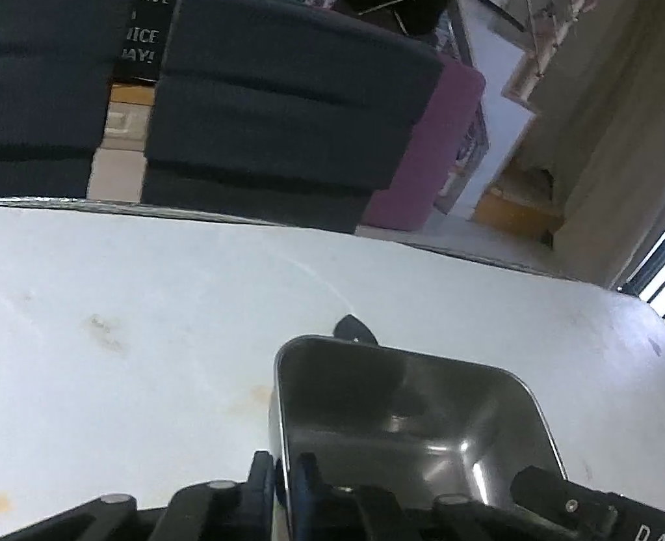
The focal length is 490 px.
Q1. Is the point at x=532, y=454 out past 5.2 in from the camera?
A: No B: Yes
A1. B

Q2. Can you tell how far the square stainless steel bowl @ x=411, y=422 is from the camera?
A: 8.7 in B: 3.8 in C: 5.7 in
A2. A

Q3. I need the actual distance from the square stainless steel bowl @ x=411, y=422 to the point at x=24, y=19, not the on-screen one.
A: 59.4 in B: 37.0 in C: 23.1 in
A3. C

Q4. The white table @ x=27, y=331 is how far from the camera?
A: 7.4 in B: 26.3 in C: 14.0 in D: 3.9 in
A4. A

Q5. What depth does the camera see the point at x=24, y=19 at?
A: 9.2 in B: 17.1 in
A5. B

